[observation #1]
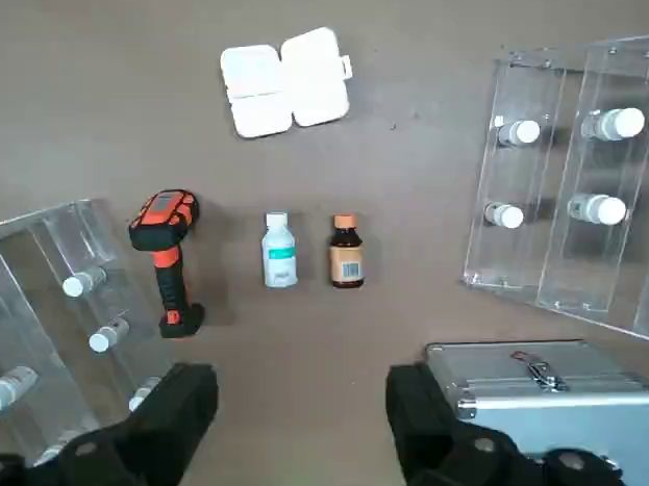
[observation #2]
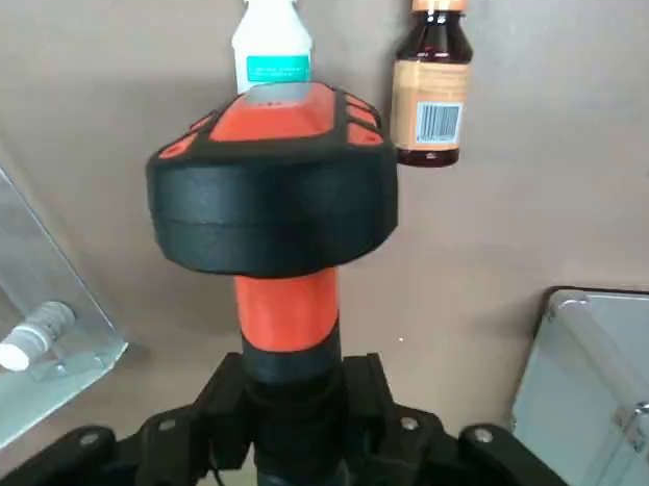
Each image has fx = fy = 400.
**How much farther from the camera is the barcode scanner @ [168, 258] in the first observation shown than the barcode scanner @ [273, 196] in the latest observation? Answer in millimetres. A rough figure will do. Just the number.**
433

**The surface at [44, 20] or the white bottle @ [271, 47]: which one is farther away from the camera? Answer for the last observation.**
surface at [44, 20]

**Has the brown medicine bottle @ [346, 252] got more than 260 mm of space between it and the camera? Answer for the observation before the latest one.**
Yes.

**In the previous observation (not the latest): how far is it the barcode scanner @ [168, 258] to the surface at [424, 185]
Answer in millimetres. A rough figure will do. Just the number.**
356

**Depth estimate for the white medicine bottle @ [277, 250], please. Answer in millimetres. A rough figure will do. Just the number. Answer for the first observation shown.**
542

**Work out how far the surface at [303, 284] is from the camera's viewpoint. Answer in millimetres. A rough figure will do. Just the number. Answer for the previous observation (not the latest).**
594

